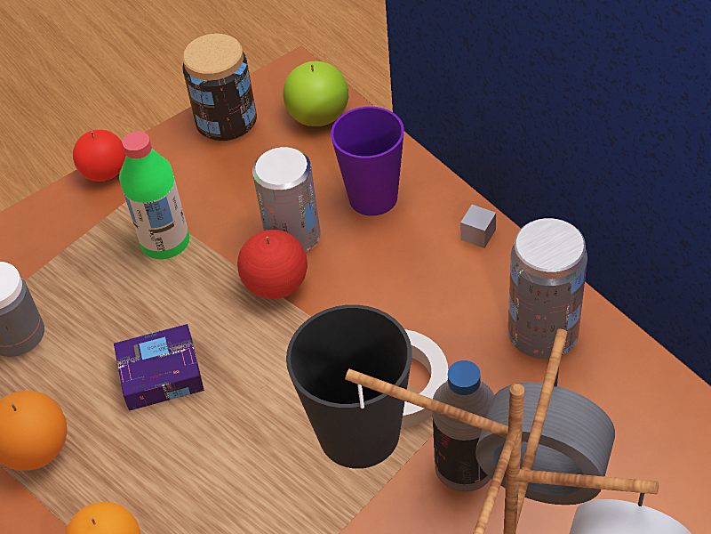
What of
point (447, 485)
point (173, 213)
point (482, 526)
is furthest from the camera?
point (173, 213)

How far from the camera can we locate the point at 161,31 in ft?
10.25

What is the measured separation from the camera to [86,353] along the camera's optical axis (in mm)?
1375

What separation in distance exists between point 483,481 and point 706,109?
1.517ft

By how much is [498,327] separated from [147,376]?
386mm

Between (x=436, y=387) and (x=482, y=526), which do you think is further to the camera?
(x=436, y=387)

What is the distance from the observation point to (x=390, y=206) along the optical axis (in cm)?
147.4

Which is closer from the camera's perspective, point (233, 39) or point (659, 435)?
point (659, 435)

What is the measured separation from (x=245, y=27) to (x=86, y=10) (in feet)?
1.44

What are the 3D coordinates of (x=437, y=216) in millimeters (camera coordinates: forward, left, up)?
(1468, -98, 60)

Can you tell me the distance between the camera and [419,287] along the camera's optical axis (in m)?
1.40

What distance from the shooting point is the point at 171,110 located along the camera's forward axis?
115.43 inches

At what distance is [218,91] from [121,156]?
0.478 ft

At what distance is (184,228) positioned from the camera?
1.45 m

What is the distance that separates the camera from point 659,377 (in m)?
1.30

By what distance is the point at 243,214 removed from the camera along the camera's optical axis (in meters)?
1.49

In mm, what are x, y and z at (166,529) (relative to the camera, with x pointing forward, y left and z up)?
(1228, 189, -262)
